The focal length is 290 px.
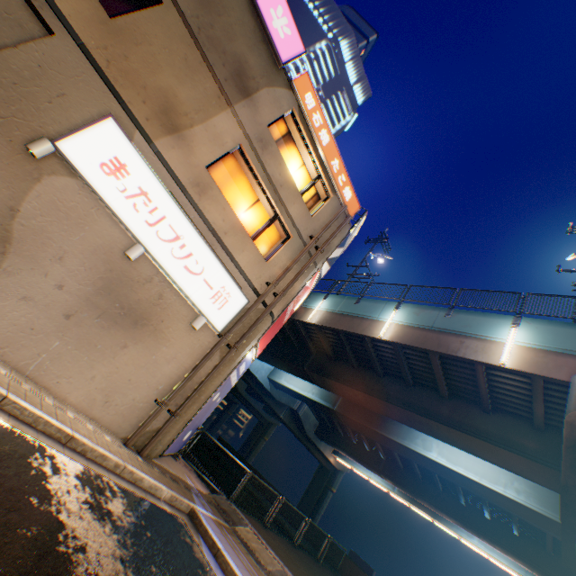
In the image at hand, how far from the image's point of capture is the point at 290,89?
34.8ft

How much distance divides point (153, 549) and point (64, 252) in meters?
6.19

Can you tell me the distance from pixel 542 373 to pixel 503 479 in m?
9.06

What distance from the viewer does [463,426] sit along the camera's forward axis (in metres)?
12.8

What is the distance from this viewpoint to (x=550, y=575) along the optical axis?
61.7 feet

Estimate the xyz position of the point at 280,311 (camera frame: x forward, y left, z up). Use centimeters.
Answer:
(1155, 31, -96)

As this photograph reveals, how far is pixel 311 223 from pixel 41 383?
975 centimetres

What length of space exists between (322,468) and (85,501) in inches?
1695

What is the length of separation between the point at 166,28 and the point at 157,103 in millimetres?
2025

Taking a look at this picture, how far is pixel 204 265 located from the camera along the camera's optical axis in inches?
341

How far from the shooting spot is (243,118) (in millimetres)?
9422

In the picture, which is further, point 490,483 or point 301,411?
point 301,411

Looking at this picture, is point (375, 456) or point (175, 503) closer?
point (175, 503)

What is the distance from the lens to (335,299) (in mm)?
18375

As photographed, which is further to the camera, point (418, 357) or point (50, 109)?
point (418, 357)

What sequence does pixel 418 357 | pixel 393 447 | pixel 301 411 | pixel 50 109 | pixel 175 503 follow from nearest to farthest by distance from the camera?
pixel 50 109 < pixel 175 503 < pixel 418 357 < pixel 393 447 < pixel 301 411

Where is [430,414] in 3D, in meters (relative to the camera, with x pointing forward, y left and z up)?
(13.80, -6.83, -6.06)

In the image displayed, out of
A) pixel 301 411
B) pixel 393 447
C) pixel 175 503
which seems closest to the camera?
pixel 175 503

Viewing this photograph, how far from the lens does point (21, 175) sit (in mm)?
6059

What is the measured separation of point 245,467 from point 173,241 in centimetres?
855

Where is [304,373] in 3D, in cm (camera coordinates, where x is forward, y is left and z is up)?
(2067, -120, -610)

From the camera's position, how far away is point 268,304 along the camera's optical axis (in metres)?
10.7

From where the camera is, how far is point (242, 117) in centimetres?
940
